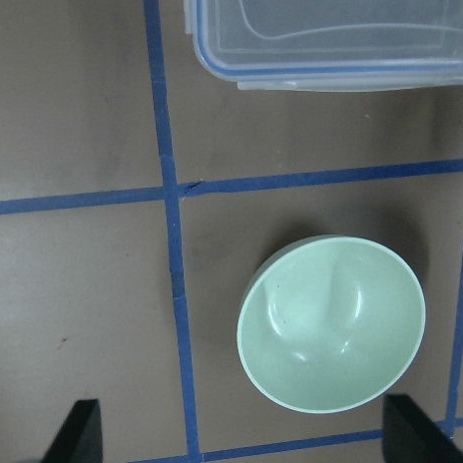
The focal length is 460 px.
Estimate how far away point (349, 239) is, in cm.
30.2
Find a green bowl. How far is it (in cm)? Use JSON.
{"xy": [332, 318], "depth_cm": 37.3}
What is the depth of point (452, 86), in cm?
33.6
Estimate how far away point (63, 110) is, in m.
0.32
